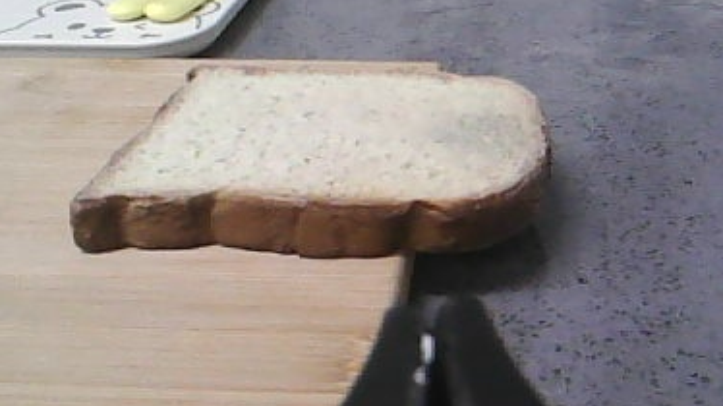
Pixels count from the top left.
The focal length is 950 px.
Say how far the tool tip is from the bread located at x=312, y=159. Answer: 19.0cm.
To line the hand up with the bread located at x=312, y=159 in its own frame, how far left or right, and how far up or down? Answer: Left by 4.0cm / down by 4.8cm.
